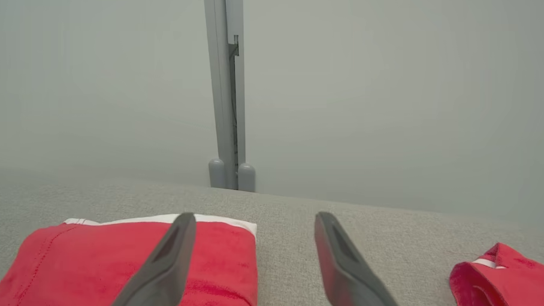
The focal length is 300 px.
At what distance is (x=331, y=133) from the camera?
0.629m

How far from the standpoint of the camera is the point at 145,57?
620 mm

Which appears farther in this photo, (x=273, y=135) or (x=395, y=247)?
(x=273, y=135)

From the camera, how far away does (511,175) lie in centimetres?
60.7

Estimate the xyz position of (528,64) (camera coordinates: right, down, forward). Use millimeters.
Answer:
(416, -142, 521)

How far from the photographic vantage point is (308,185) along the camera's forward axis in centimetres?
69.7

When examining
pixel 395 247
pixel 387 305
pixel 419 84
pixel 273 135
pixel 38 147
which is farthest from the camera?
pixel 38 147

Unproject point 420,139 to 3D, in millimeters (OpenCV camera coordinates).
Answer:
(287, -25, 605)

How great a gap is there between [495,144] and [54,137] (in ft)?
3.292

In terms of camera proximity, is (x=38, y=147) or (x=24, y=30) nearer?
(x=24, y=30)

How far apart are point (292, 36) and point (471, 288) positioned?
47.0 centimetres

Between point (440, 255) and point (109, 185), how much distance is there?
0.393m

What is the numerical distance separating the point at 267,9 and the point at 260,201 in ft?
1.170

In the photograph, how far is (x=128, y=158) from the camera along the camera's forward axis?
2.440 feet

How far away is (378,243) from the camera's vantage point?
29.7 cm

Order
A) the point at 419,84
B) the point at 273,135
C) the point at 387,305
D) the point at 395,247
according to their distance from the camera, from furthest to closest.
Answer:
the point at 273,135 > the point at 419,84 > the point at 395,247 > the point at 387,305

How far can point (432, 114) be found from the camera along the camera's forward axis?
581mm

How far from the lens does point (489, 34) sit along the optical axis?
512 millimetres

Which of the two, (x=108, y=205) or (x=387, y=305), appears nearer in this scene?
(x=387, y=305)

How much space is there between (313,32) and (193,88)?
26.2 centimetres

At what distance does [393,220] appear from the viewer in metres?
0.344

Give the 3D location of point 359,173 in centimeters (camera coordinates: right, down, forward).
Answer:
(18.7, 4.7, 66.0)

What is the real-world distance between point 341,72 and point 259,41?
0.161 m
